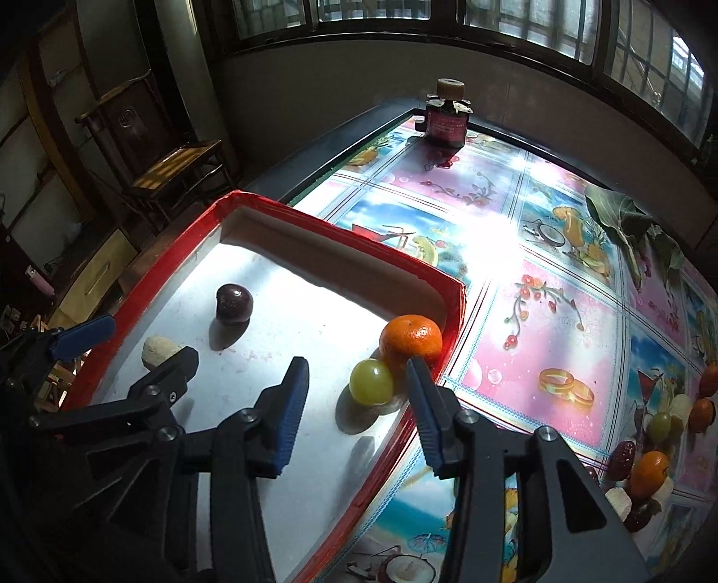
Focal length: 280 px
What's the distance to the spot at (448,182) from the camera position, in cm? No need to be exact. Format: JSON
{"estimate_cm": 26}
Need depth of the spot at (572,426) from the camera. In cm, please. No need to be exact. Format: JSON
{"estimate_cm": 13}
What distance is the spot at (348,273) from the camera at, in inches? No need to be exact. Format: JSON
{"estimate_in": 8}
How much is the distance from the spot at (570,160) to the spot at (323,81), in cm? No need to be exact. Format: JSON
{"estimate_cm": 114}
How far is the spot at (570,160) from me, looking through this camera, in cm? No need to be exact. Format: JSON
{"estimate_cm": 29}
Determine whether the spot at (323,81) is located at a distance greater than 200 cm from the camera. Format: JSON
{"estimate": false}
